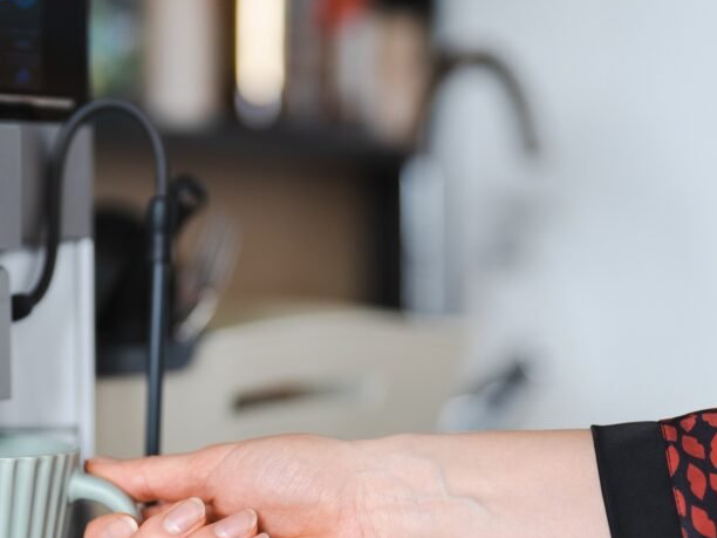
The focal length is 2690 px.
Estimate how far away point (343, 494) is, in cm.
107.9
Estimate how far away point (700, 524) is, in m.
1.007
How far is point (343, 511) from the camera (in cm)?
108.1
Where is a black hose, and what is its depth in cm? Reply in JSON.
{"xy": [156, 249], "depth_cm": 111.3}
